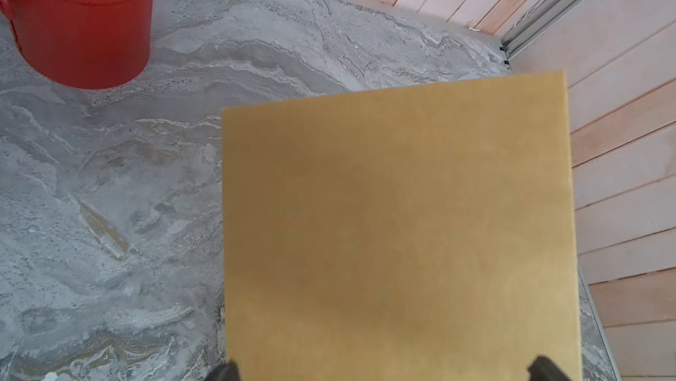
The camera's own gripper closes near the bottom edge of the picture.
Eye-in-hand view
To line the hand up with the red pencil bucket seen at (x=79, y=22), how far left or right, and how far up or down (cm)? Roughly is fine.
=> 20 left / 5 up
